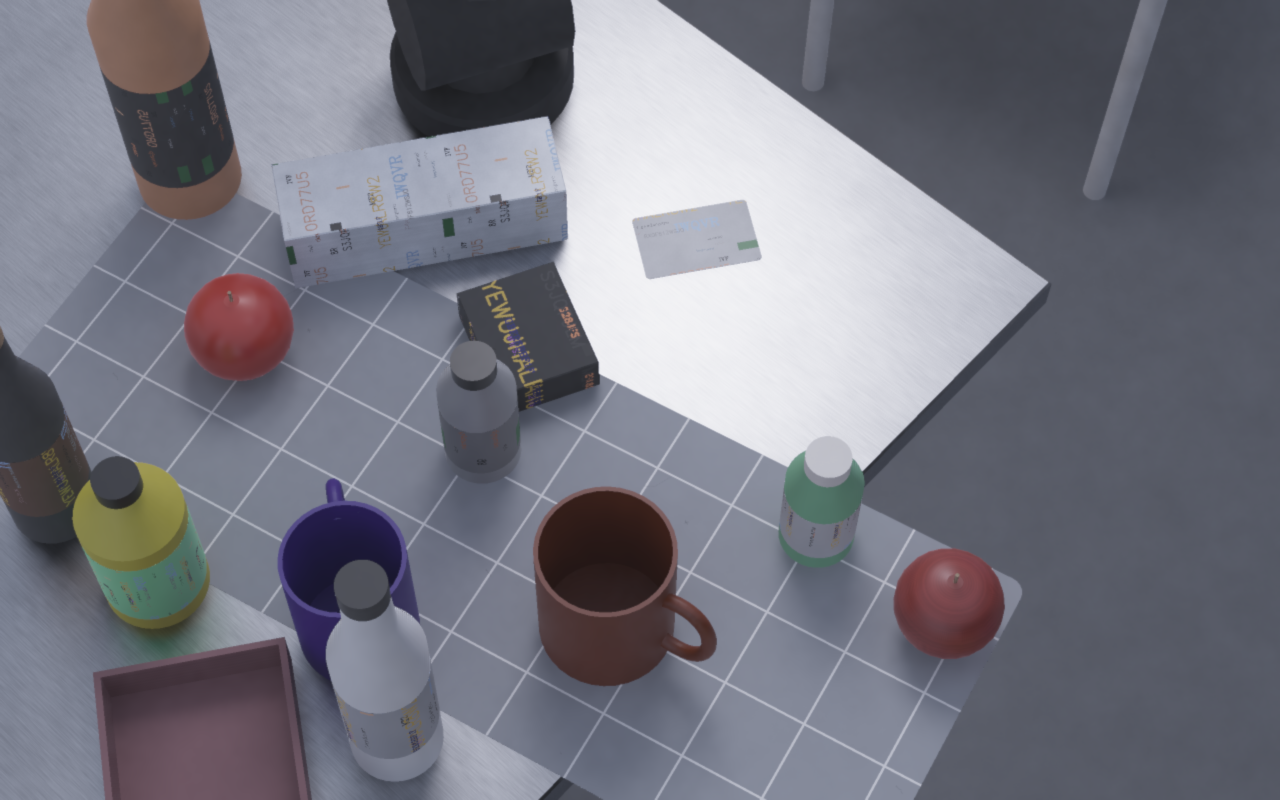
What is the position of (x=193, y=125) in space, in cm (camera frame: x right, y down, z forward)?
(-30.8, -18.9, 157.3)

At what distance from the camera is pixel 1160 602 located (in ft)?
8.339

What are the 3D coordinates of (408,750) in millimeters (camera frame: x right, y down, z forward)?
(-143, 217, 1409)

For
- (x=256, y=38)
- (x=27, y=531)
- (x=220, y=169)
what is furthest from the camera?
(x=256, y=38)

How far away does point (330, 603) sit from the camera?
4.938 feet

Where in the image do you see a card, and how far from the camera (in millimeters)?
(696, 239), 1654 millimeters

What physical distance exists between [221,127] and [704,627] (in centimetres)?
51.1

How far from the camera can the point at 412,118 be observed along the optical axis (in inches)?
66.61

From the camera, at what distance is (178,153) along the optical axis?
1.591m

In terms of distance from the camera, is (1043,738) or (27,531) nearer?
(27,531)

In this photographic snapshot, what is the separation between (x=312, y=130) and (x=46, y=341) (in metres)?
0.254

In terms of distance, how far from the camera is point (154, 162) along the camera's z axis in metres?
1.601

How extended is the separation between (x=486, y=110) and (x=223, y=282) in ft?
0.800

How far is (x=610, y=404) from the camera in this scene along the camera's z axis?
1586mm

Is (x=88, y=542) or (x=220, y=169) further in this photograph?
(x=220, y=169)

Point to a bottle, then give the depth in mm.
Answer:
(382, 678), 1318 mm

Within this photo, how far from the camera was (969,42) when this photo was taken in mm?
2931

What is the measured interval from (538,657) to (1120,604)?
3.972 ft

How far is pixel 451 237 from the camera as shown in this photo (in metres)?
1.618
